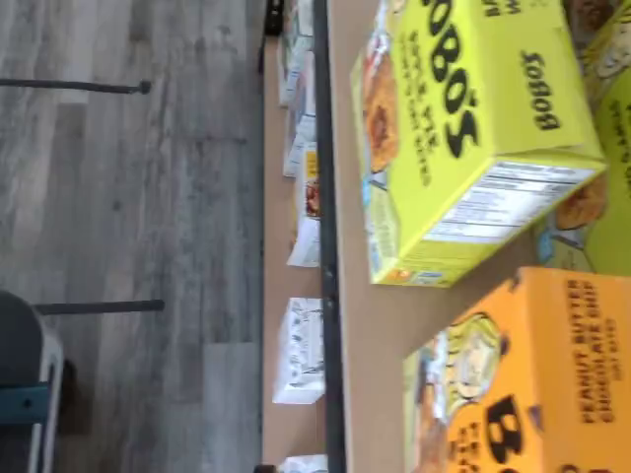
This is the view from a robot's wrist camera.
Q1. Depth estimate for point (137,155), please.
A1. Point (137,155) sits 115.3 centimeters from the camera.

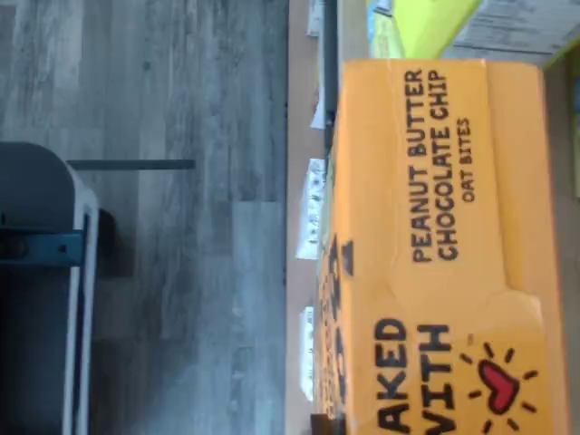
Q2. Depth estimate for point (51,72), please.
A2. Point (51,72) sits 103.8 centimeters from the camera.

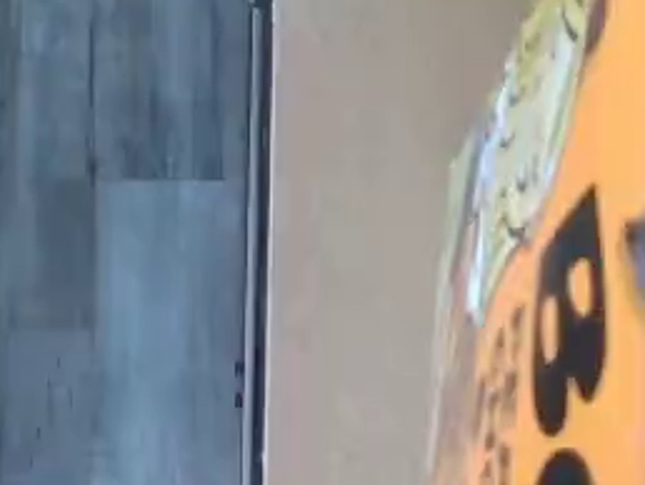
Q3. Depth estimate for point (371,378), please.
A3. Point (371,378) sits 26.4 centimeters from the camera.

